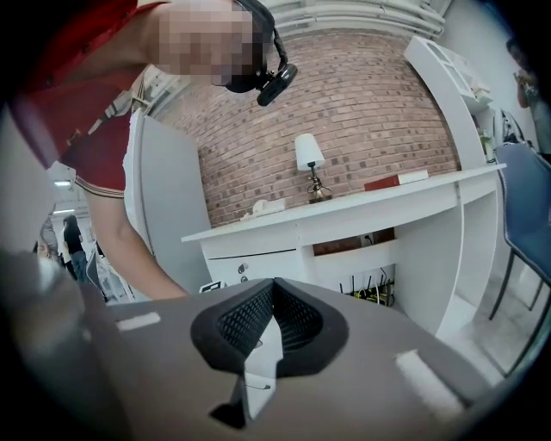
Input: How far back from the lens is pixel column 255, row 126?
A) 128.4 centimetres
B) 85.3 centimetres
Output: B
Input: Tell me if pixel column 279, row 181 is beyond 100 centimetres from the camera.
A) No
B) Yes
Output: A
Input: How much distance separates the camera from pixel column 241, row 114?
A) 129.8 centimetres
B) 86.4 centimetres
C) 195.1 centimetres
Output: B
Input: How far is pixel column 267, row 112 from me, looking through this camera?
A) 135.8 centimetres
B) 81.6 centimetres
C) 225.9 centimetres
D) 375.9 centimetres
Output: B
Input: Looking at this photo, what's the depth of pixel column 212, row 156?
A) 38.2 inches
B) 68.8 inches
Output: A
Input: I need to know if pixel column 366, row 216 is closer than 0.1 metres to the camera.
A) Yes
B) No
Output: B
